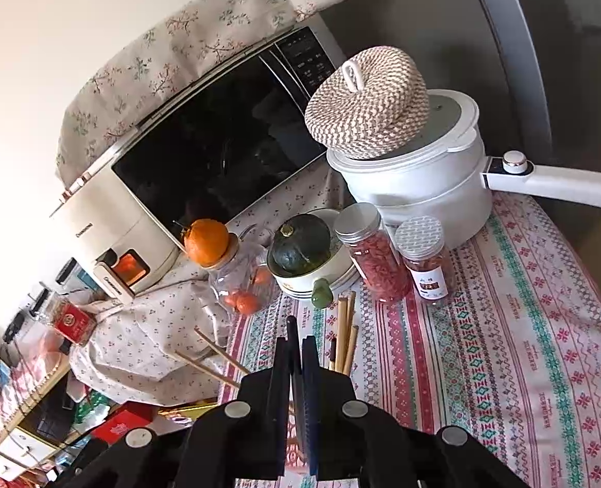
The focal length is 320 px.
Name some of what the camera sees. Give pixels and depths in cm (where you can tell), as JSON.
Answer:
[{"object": "tabletop", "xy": [533, 341], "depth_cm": 28.9}, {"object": "dark chopstick", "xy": [289, 328]}]

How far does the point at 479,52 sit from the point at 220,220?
0.58 m

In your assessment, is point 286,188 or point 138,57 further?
point 286,188

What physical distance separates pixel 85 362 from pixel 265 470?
86.8 centimetres

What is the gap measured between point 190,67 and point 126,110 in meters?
0.13

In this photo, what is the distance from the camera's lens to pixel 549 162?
41.2cm

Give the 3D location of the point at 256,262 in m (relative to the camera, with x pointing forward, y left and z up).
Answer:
(0.607, 0.085, -0.035)

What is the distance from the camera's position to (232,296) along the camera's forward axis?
59.0 cm

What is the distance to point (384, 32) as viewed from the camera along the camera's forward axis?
57.7 cm

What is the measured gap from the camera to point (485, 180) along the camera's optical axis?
0.38 metres

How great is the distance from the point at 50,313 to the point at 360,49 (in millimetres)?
1062

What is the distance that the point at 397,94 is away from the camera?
1.039 feet

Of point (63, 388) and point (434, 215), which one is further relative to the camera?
point (63, 388)

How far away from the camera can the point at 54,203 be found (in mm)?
760

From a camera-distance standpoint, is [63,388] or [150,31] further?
[63,388]

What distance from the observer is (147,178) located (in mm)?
532

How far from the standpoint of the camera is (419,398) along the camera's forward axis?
32.5cm

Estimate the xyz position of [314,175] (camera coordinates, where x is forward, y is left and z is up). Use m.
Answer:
(0.666, -0.030, 0.147)
